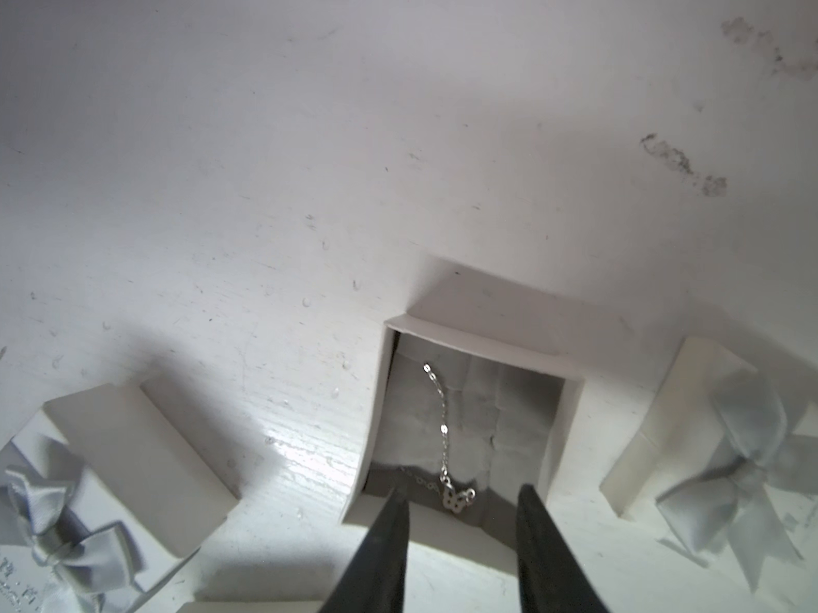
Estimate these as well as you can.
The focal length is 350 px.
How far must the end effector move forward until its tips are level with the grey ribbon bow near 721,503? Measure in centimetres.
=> 1.9 centimeters or so.
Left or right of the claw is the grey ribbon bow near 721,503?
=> Right, judging by the image.
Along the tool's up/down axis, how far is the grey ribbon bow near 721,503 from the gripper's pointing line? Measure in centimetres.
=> 2.6 centimeters down.
